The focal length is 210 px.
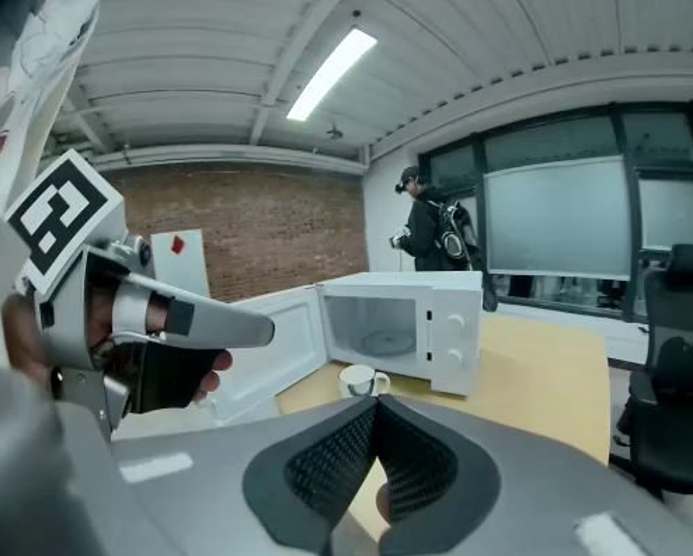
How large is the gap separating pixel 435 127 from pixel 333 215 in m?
1.923

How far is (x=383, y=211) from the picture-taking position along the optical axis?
3.378 metres

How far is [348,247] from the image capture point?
136.93 inches

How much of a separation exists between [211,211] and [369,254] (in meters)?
2.558

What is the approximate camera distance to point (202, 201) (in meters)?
2.475

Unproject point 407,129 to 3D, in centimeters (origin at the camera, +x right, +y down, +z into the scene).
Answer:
(77.7, -208.4, 258.6)

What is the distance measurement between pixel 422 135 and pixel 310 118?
4.912 feet

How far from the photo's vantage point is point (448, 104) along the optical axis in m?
2.023

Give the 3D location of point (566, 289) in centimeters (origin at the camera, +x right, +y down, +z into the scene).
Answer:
(229.1, 7.2, 153.0)

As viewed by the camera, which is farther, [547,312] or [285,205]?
[285,205]

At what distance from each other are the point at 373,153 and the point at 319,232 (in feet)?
5.092

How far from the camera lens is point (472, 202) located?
7.821ft

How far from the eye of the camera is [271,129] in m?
2.496

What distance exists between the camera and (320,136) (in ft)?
9.335

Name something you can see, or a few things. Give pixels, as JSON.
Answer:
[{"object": "cup", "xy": [359, 382]}]

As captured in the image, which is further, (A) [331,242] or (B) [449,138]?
(A) [331,242]

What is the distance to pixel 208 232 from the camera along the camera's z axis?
2.531 meters

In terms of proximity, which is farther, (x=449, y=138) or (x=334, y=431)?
(x=449, y=138)
